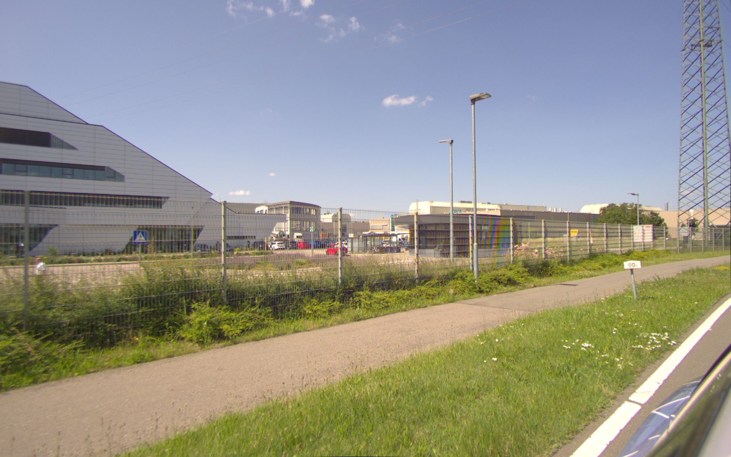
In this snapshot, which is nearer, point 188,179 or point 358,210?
point 358,210

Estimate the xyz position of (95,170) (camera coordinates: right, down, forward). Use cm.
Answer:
(-3959, -778, 5644)

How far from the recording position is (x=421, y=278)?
9.84 m

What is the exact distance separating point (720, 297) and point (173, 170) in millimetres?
67134

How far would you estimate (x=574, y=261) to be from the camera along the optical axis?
16119 mm

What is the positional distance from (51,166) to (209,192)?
21394mm

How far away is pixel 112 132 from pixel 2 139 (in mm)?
12658

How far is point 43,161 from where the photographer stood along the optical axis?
5306 cm

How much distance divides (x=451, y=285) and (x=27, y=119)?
6605cm

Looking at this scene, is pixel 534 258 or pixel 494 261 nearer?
pixel 494 261

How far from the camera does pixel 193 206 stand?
63.7 meters

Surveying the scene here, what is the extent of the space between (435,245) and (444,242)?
0.41m

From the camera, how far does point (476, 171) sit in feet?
33.9

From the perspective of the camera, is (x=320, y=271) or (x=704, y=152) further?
(x=704, y=152)

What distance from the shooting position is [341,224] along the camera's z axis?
8081mm

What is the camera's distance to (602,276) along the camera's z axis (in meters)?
13.5

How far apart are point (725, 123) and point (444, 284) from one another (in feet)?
181

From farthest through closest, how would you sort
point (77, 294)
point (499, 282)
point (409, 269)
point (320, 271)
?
point (499, 282)
point (409, 269)
point (320, 271)
point (77, 294)

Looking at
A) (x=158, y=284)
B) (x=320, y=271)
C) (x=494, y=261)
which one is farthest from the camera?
(x=494, y=261)

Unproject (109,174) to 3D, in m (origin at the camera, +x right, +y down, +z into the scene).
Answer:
(-38.16, -7.32, 57.40)

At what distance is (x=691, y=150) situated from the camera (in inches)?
1839

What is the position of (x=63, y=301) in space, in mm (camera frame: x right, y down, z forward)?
(-3994, 993, 5085)

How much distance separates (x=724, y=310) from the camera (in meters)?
7.28
